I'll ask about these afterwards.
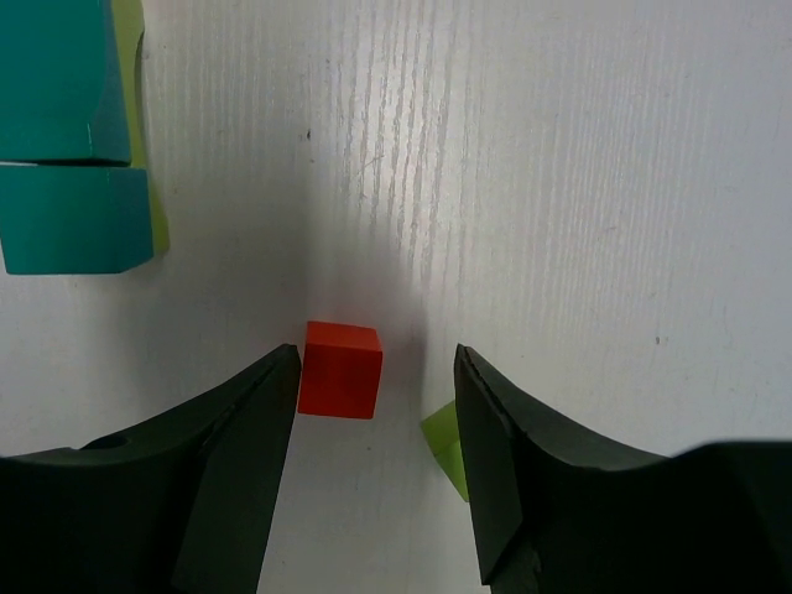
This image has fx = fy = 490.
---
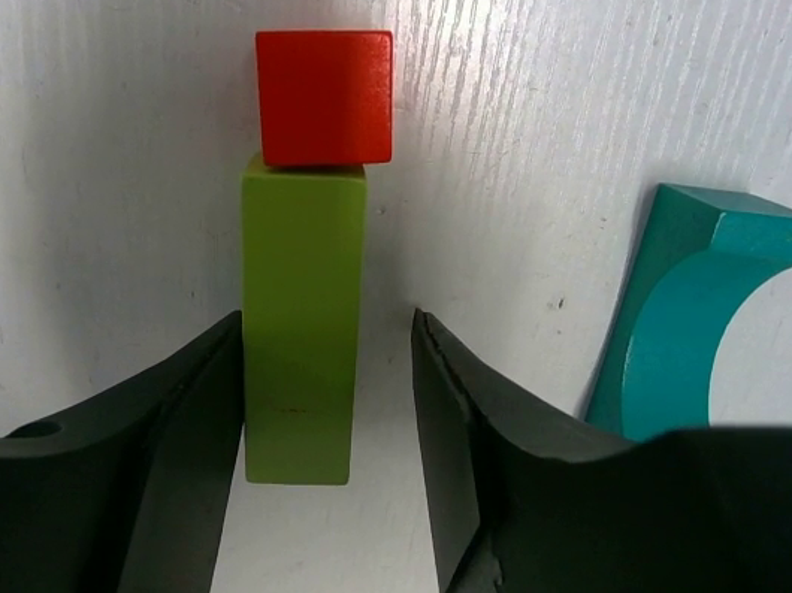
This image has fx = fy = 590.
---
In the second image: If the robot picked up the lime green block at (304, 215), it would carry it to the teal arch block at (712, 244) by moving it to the right in the frame.
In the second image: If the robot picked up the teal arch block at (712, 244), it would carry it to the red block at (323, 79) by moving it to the left in the frame.
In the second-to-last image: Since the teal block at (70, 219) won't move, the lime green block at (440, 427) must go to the left in the image to meet it.
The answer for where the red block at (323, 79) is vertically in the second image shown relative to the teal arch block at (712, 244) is up.
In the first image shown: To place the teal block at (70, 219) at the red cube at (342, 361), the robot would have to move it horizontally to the right in the image.
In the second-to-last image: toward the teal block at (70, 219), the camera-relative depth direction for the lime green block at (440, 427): closer
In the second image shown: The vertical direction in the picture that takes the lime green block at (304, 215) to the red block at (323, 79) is up.
